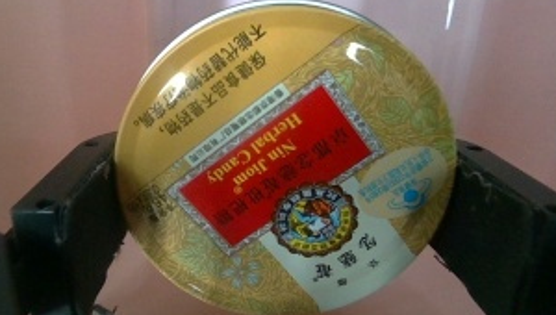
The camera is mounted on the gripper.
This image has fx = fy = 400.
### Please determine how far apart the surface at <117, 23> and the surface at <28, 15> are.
0.043 metres

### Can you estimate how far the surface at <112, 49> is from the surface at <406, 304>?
0.208 metres

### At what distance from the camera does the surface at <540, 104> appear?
0.195 metres

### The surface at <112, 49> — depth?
0.181 metres

